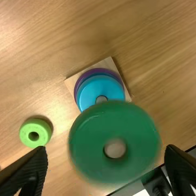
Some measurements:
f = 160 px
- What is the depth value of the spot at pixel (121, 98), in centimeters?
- 20.3 centimeters.
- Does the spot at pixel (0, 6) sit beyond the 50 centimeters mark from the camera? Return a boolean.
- False
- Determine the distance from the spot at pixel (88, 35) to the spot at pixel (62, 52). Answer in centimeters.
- roughly 5.0 centimeters
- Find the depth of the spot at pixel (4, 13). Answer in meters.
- Around 0.238 meters.
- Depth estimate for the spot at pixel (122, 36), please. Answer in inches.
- Looks like 10.2 inches.
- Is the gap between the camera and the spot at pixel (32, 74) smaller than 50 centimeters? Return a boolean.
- True
